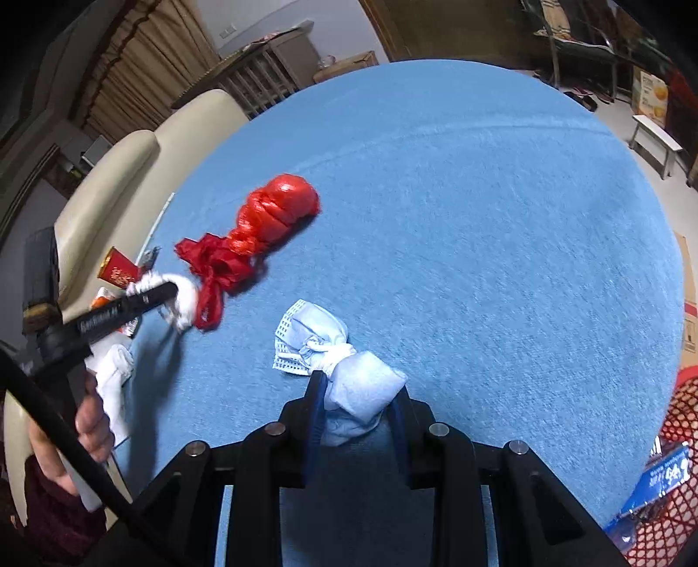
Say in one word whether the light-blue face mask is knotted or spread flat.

Knotted

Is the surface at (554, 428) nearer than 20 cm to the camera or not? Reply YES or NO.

YES

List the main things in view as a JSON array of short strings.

["round table with blue cover", "light-blue face mask", "red bundle", "black gripper", "hand", "cream chair", "curtain", "red basket", "white stool"]

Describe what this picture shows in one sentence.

A black gripper reaches toward a knotted light-blue face mask on a round blue-covered table, with a red bundle nearby and a hand holding another black device at the left.

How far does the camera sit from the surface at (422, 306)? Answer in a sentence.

The z-distance from the camera to the surface at (422, 306) is 15.0 cm.

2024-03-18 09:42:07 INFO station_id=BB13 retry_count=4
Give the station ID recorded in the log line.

The station ID is BB13.

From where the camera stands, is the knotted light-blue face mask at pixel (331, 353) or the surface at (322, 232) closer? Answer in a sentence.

Between the knotted light-blue face mask at pixel (331, 353) and the surface at (322, 232), the one that comes first in depth is the knotted light-blue face mask at pixel (331, 353).

